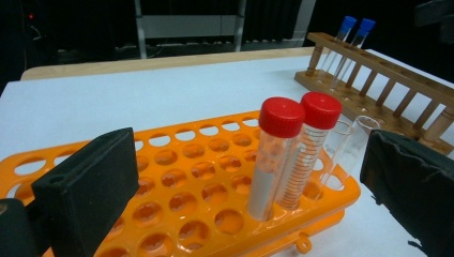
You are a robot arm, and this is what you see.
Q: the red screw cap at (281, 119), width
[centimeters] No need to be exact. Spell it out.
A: two centimetres
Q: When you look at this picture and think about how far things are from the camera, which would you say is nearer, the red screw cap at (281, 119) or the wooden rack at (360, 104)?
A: the red screw cap
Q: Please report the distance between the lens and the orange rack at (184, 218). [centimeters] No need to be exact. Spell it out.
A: fourteen centimetres
